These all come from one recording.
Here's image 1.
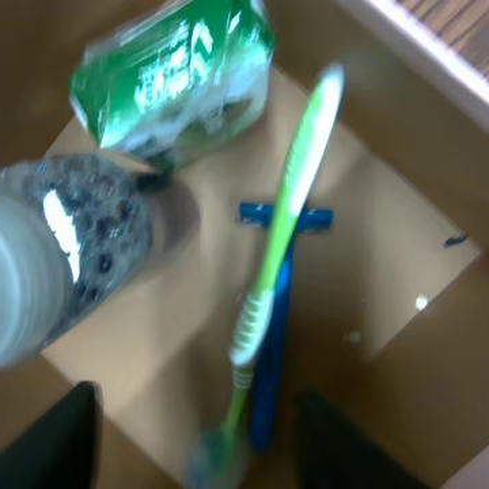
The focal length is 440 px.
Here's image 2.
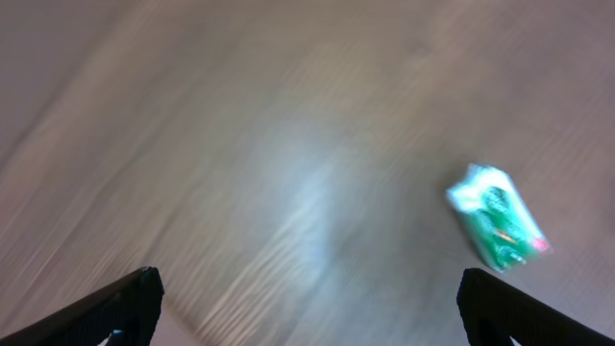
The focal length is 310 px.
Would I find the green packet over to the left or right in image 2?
right
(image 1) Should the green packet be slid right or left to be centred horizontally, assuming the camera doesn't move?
right
